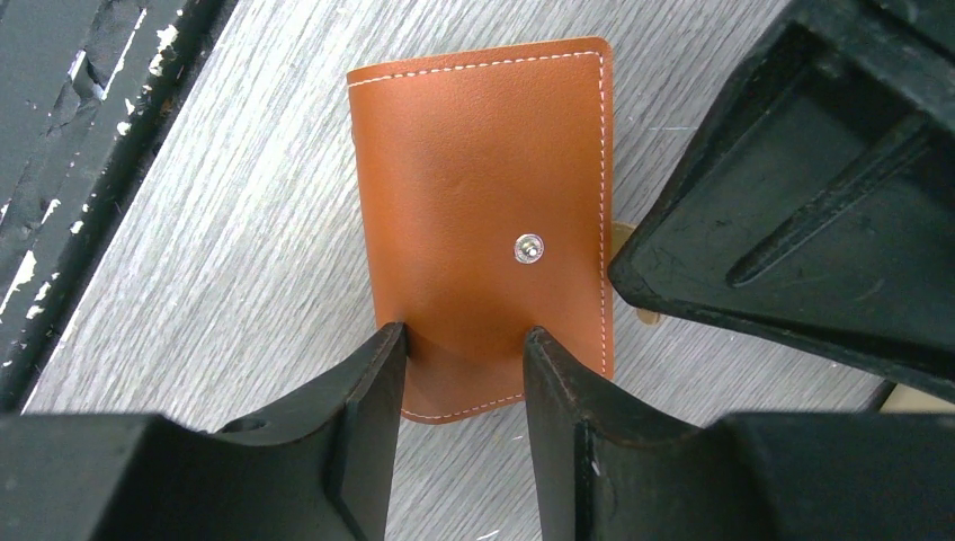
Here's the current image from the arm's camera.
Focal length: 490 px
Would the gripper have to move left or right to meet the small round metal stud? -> right
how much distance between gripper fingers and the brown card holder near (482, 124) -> around 62 millimeters
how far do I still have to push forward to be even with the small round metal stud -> around 11 millimeters
